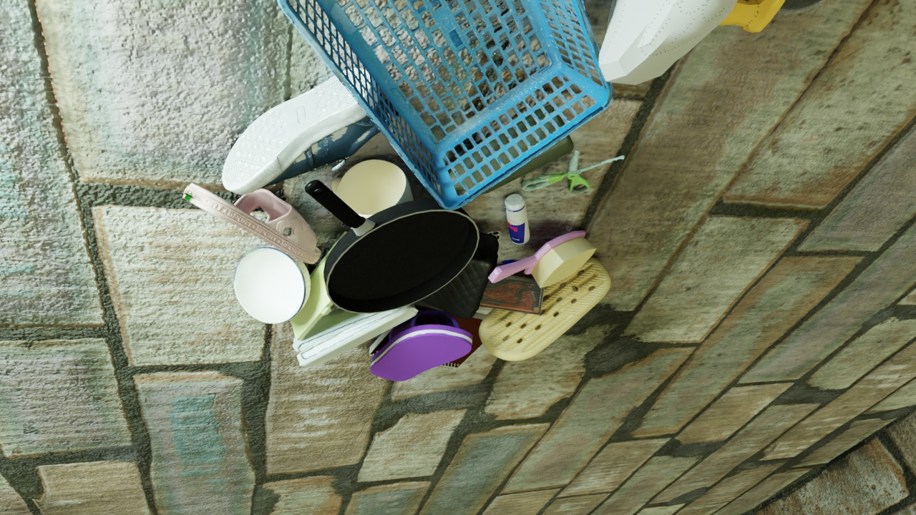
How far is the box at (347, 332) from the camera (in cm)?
108.3
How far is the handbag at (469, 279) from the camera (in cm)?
107.8
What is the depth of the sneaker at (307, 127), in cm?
81.3
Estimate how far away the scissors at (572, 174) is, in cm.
96.1
